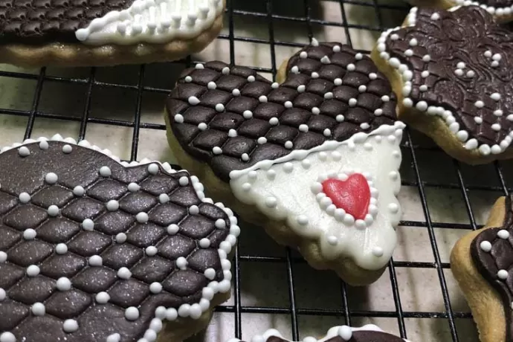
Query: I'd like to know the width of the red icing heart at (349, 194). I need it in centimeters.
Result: 1.6cm
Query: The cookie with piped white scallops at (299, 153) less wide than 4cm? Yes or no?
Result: No
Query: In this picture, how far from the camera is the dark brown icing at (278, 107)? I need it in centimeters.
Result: 27.3cm
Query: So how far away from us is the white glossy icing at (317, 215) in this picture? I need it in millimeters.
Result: 254mm
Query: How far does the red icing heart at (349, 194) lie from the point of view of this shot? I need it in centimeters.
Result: 25.8cm
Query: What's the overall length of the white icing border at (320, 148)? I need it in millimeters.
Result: 59mm
